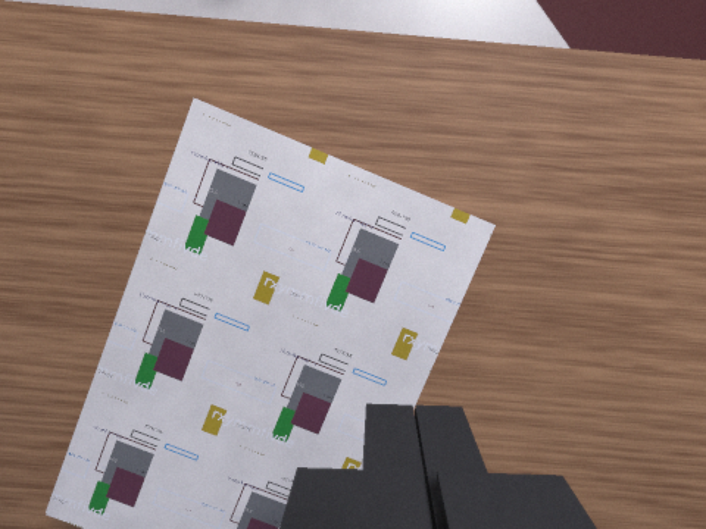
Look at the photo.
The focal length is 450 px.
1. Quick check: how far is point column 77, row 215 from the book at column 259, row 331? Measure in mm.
116
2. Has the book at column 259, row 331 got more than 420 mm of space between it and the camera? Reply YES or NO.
NO
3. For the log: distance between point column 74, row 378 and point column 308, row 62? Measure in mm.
215
